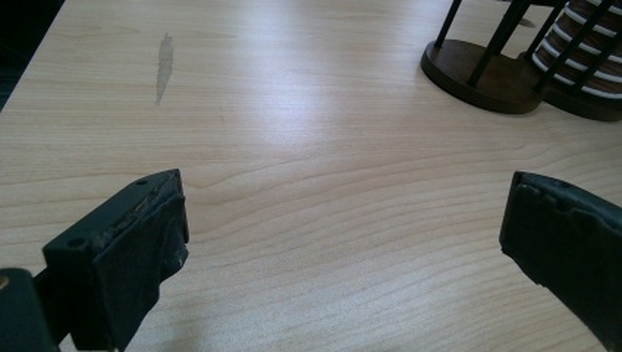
The picture puts pixel column 530, row 145 at a depth of 22.7 cm.
Seen from the camera, pixel column 509, row 119 lies at a depth of 24.9 cm.
Along the camera's viewing axis, pixel column 327, row 101 is 21.8 cm out.
Weighing pixel column 505, row 317 against pixel column 232, row 74 for camera distance, the nearer is pixel column 505, row 317.
The depth of pixel column 254, row 104 is 20.0 cm.
Pixel column 502, row 112 is at a depth of 25.2 cm.
